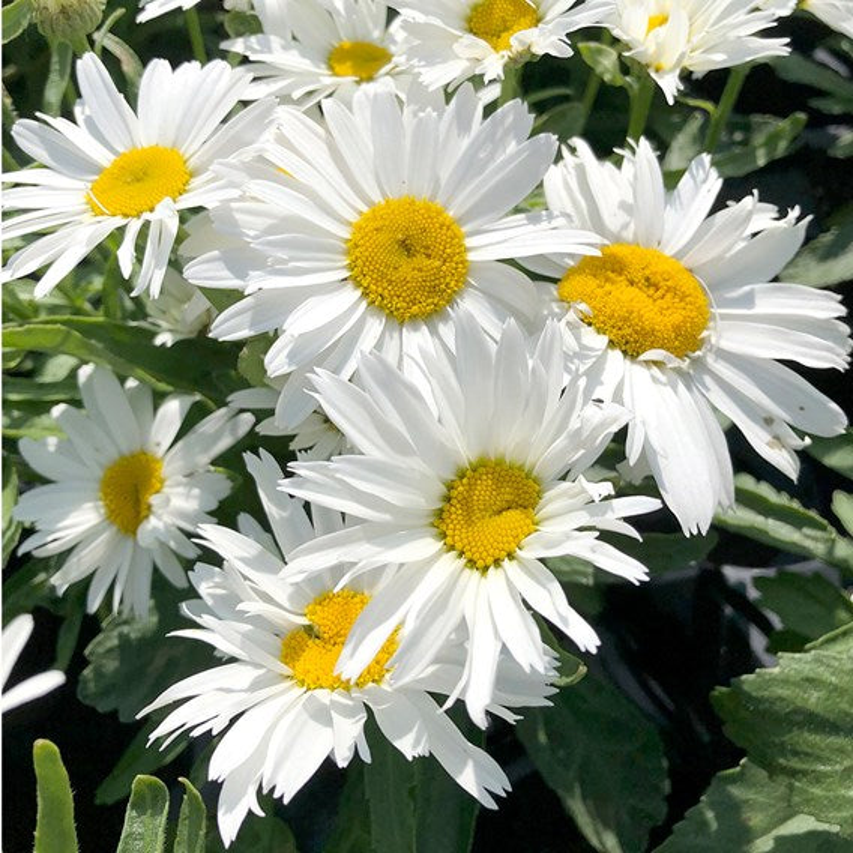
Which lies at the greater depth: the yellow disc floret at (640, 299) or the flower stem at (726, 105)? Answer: Ranking the yellow disc floret at (640, 299) and the flower stem at (726, 105) by depth, the farther comes out as the flower stem.
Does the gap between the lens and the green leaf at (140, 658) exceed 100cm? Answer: no
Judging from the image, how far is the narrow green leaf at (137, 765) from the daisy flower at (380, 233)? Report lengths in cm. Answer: distance from the narrow green leaf at (137, 765) to the daisy flower at (380, 233) is roughly 14.4cm
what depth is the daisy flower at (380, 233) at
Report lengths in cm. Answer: The photo places the daisy flower at (380, 233) at a depth of 34.2cm.
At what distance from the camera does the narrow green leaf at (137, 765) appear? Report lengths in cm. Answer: The narrow green leaf at (137, 765) lies at roughly 40.2cm from the camera.
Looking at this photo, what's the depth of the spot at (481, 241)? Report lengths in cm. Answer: From where the picture was taken, the spot at (481, 241) is about 34.3cm away.
